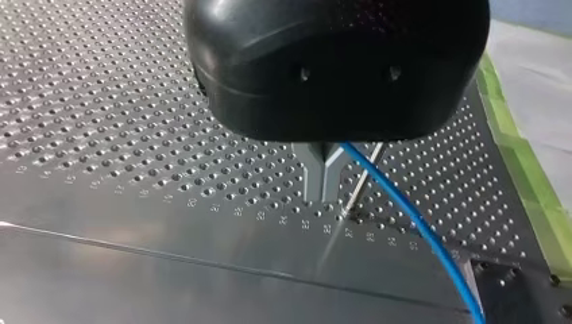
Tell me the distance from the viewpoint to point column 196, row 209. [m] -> Around 0.345 m.
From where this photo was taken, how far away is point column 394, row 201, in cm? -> Roughly 40.1 cm from the viewpoint.
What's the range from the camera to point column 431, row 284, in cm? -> Roughly 34.3 cm from the viewpoint.
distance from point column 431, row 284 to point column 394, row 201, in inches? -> 3.5 in or so.
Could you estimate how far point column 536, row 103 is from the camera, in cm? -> I'd estimate 61.9 cm.
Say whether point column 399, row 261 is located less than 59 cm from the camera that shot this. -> Yes
